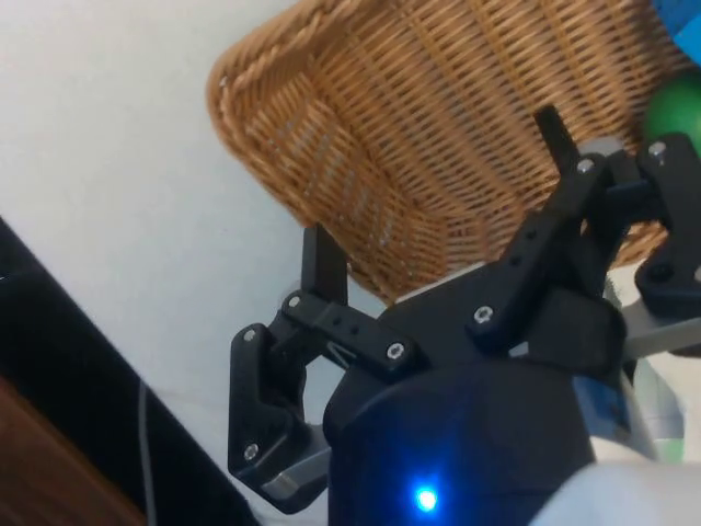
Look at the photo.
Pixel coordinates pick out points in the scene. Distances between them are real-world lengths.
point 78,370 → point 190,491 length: 17.7 cm
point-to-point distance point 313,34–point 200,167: 16.1 cm
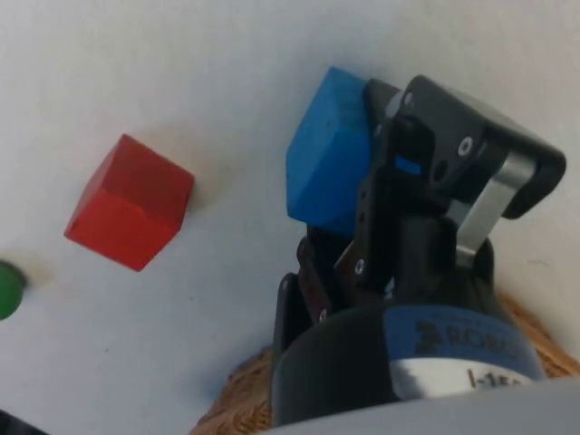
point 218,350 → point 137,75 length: 26.6 cm
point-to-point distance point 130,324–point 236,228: 15.1 cm
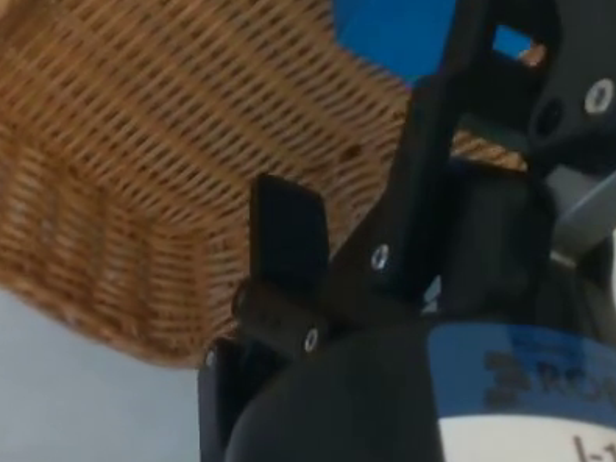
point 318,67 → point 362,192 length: 5.7 cm
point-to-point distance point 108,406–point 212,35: 28.4 cm
